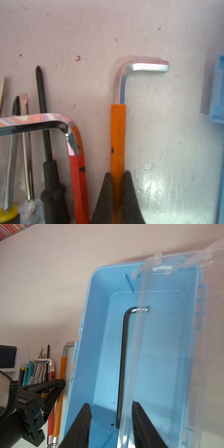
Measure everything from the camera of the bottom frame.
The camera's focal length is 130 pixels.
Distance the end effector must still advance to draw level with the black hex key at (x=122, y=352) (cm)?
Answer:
14 centimeters
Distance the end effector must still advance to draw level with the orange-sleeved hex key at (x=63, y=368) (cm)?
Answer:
17 centimeters
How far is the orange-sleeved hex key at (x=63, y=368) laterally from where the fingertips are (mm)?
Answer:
left by 102 millimeters
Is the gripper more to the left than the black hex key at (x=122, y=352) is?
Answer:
yes
